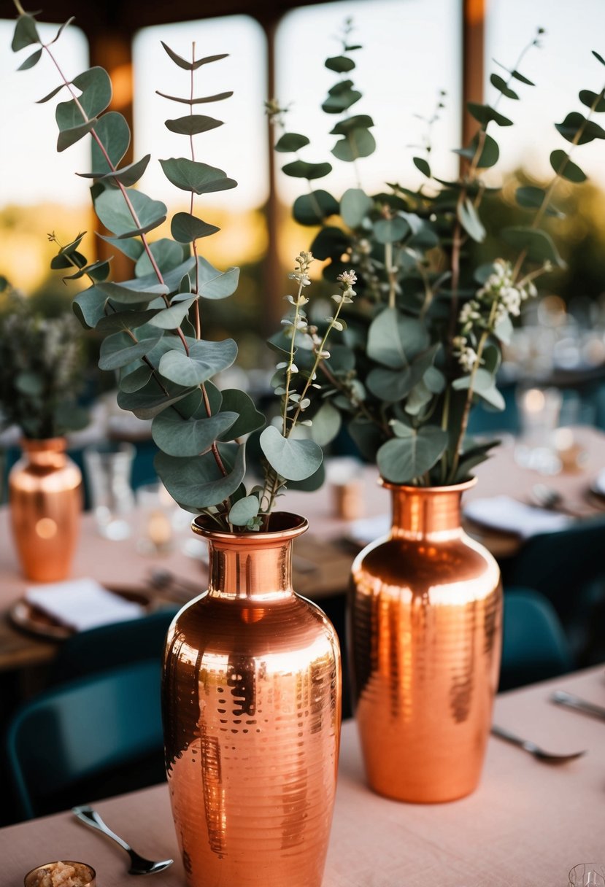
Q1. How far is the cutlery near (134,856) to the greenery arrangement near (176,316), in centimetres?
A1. Approx. 44.6 cm

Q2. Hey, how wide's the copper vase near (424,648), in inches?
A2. Approx. 4.8 in

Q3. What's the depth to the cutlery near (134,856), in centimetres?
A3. Approx. 116.6 cm

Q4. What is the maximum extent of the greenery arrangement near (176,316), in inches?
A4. Approx. 16.2 in

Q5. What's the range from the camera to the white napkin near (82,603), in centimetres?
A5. Approx. 186.7 cm

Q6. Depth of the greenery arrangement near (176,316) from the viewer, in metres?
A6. Approx. 1.000 m

